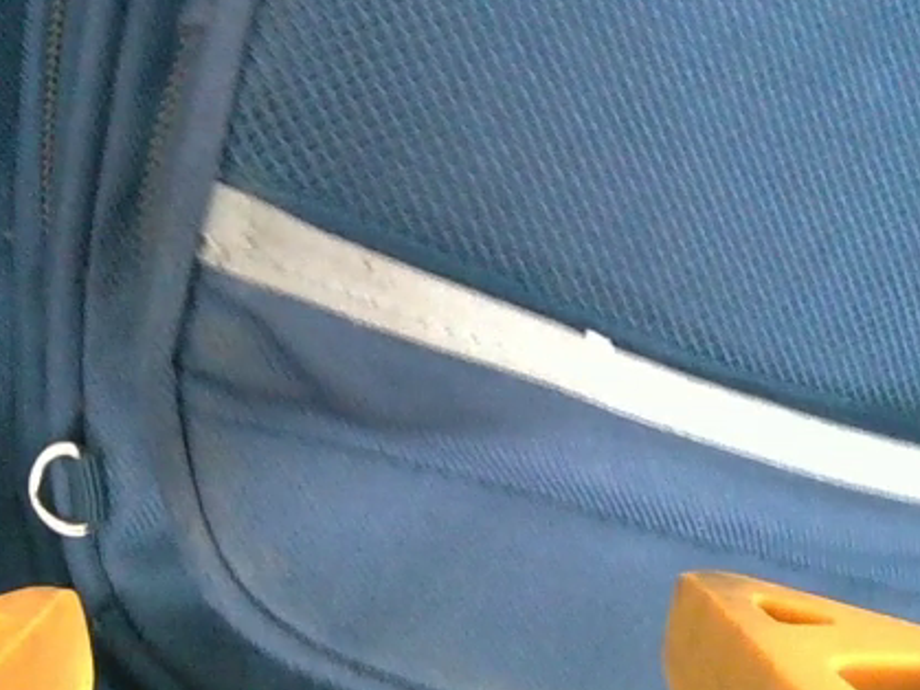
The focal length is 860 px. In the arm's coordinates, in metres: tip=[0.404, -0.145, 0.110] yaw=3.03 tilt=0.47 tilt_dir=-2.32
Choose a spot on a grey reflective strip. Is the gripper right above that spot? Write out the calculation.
Grey reflective strip: pixel (262, 245)
Spot straight below the gripper: (328, 557)
Gap right in the picture: about -0.010 m
Gap up in the picture: about 0.040 m
Picture right, in the arm's axes = (cos(yaw), sin(yaw)) = (cos(3.03), sin(3.03)) = (-0.994, 0.111)
Picture up, in the arm's axes = (-sin(yaw), cos(yaw)) = (-0.111, -0.994)
Move = gap right * picture right + gap up * picture up = -0.010 * (-0.994, 0.111) + 0.040 * (-0.111, -0.994) = (0.006, -0.041) m
New position = tip + move = (0.404, -0.145) + (0.006, -0.041) = (0.410, -0.186) m
Length of the move = sqrt(0.006^2 + (-0.041)^2) = 0.041 m
Lined up (within 0.02 m)? 0.041 >= 0.02, so no
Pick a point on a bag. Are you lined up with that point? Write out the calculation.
Bag: pixel (354, 231)
Spot straight below the gripper: (328, 557)
Gap right in the picture: about 0.001 m
Gap up in the picture: about 0.041 m
Picture right, in the arm's axes = (cos(yaw), sin(yaw)) = (cos(3.03), sin(3.03)) = (-0.994, 0.111)
Picture up, in the arm's axes = (-sin(yaw), cos(yaw)) = (-0.111, -0.994)
Move = gap right * picture right + gap up * picture up = 0.001 * (-0.994, 0.111) + 0.041 * (-0.111, -0.994) = (-0.006, -0.041) m
New position = tip + move = (0.404, -0.145) + (-0.006, -0.041) = (0.398, -0.186) m
Length of the move = sqrt((-0.006)^2 + (-0.041)^2) = 0.041 m
Lined up (within 0.02 m)? 0.041 >= 0.02, so no
